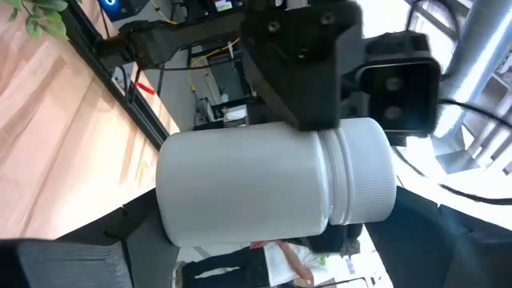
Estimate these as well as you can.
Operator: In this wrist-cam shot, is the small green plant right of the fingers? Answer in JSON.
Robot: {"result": false}
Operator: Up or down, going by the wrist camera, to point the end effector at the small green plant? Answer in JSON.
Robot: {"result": "up"}
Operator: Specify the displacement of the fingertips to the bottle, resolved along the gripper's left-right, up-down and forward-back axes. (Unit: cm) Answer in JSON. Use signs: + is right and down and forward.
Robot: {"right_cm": -0.9, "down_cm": -1.9, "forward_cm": -3.0}
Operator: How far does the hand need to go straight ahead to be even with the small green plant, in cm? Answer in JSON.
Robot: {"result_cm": 22.4}
